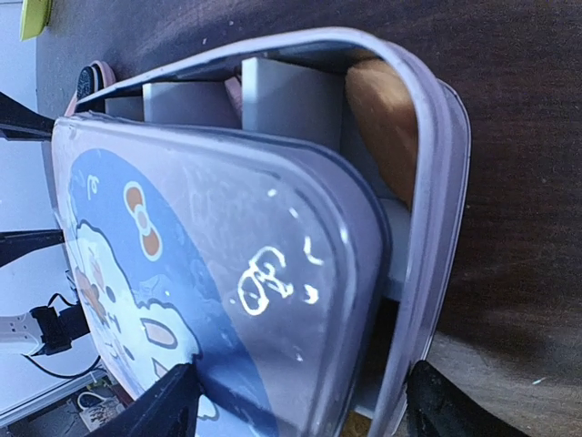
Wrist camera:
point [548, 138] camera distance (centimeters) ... 7
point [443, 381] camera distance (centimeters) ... 7
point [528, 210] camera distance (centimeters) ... 8
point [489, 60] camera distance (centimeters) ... 7
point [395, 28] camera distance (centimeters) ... 9
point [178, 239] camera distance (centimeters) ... 8
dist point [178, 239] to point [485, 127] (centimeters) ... 9
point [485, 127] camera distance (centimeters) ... 8
